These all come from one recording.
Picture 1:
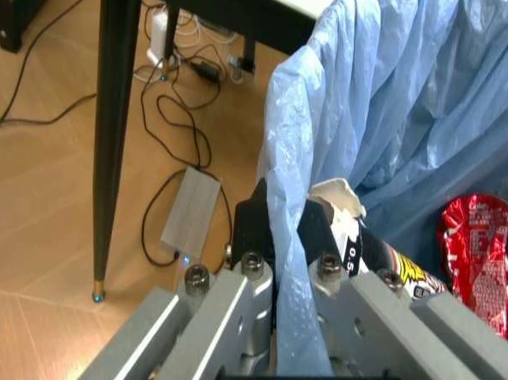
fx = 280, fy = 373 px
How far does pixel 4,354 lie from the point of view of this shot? 63.8 centimeters
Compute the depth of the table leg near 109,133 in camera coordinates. 42.4 centimeters
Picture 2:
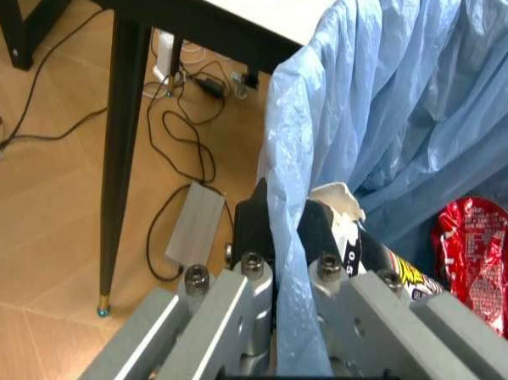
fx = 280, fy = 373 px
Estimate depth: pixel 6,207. 79.0 centimeters
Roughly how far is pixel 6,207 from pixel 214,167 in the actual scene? 66.2 centimeters
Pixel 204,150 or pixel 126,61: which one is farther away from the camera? pixel 204,150
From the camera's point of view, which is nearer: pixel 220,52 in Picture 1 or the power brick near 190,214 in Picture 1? the power brick near 190,214 in Picture 1
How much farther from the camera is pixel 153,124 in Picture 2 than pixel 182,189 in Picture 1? 15.9 centimeters
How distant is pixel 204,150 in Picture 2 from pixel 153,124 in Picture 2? 21.9 centimeters
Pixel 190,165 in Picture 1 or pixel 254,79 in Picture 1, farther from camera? pixel 254,79 in Picture 1
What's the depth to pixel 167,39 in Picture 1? 106.3 centimeters
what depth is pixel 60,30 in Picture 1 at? 110.0 centimeters
